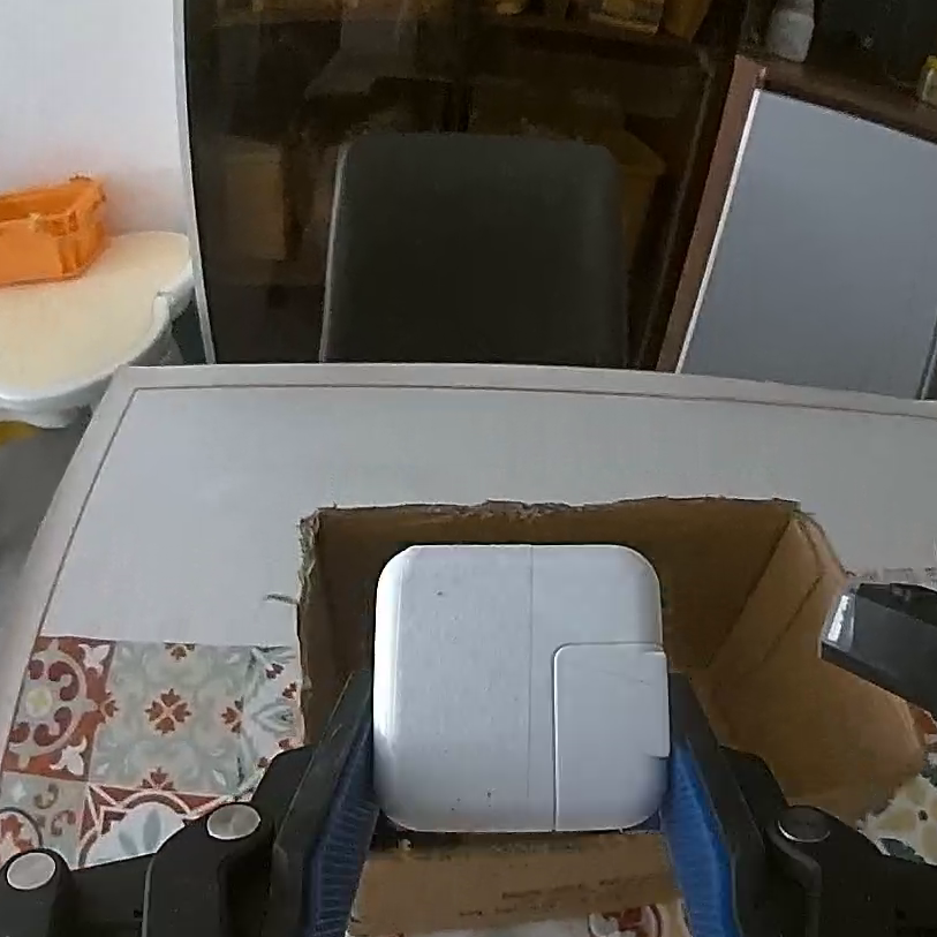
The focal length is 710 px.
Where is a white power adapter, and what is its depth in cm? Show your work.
Position in the image: (515, 662)
Edges: (373, 688), (666, 688)
Size in pixels = 666 − 373 = 293 px
Actual size ≈ 4.5 cm
Depth = focal length × actual size ÷ size in pixels = 710 × 4.5 ÷ 293 = 10.9 cm
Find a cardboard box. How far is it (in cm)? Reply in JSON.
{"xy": [753, 579], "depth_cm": 35.9}
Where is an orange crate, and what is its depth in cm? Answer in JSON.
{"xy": [29, 235], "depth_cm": 105.3}
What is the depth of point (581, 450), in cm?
57.1
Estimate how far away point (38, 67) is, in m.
0.997
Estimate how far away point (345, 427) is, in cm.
55.6
